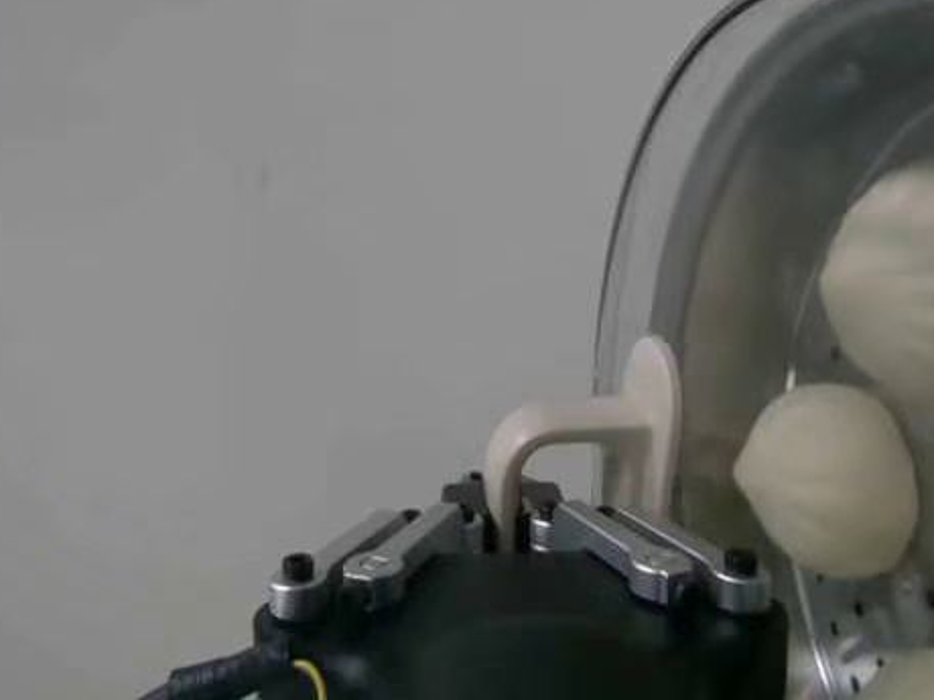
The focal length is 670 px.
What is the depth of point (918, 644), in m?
0.24
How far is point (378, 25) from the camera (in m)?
0.47
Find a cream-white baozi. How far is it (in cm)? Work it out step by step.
Location: (825, 463)
Edges: (764, 524), (904, 442)
Apparent span = sqrt((904 - 764)**2 + (524 - 442)**2) = 162 px
True span ~ 6.0 cm
Depth = focal length * true span / apparent span = 670 * 6.0 / 162 = 24.8 cm
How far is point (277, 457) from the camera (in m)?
0.50
